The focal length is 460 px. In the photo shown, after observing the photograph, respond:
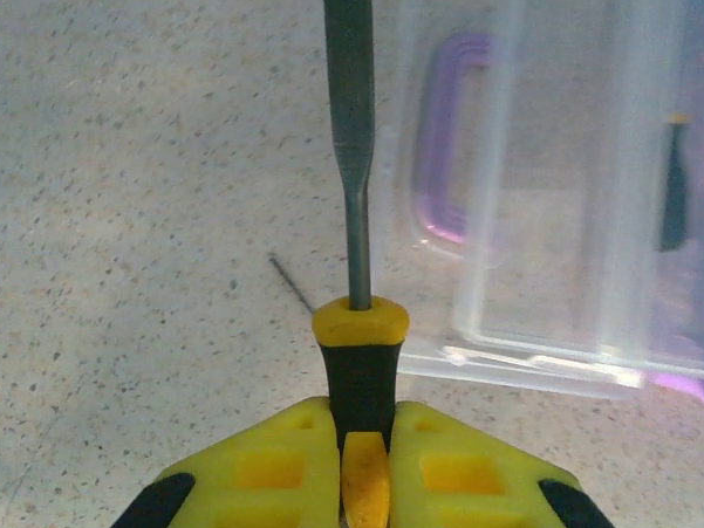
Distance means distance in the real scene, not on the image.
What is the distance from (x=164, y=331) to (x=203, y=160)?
95mm

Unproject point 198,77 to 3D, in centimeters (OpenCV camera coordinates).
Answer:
(-8.5, -10.4, 25.2)

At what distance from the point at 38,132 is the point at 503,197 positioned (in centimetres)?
26.1

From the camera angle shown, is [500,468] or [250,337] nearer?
[500,468]

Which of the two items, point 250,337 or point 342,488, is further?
point 250,337

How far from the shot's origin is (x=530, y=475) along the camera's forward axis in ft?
0.20

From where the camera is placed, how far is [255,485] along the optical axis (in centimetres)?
7.1

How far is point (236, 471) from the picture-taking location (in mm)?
66

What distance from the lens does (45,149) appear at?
0.24m

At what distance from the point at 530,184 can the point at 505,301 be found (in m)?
0.07

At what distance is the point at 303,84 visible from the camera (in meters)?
0.26

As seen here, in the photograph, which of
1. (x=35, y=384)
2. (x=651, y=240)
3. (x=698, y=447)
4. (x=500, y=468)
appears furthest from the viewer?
(x=698, y=447)

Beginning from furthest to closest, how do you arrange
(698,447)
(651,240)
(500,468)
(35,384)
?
(698,447), (35,384), (651,240), (500,468)

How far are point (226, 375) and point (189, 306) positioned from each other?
0.04 meters

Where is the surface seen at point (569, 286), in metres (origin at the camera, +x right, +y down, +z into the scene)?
(0.136, 0.014, 0.282)

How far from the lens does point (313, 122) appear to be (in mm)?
262

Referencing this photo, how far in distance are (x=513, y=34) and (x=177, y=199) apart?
9.00 inches

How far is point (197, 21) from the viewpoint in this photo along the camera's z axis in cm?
25.4

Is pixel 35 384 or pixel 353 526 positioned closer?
pixel 353 526

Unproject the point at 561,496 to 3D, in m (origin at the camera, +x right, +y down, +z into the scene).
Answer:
(0.027, 0.030, 0.058)

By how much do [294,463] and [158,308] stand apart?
19.7 cm

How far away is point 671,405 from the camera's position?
29.0cm

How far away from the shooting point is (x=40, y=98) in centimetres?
23.9
